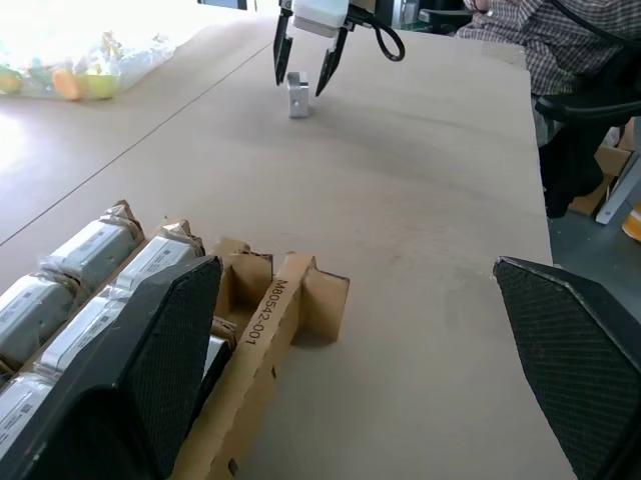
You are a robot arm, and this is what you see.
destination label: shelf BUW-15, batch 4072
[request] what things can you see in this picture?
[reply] a table with a cardboard box of plastic-wrapped grey and white packages, a clear plastic bag, a small silvery block, black gripper fingers, another robot gripper and part of a seated person.
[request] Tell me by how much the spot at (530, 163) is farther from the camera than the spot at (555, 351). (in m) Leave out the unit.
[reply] 0.296
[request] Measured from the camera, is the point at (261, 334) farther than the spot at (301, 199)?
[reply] No
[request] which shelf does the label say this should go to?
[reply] shelf BUW-15
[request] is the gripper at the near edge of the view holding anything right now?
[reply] no, its two black fingers are open with nothing between them but the view of the table.
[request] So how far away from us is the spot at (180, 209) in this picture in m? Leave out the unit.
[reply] 0.315
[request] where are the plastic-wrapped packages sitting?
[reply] they're in the cardboard packaging on the left side of the table.
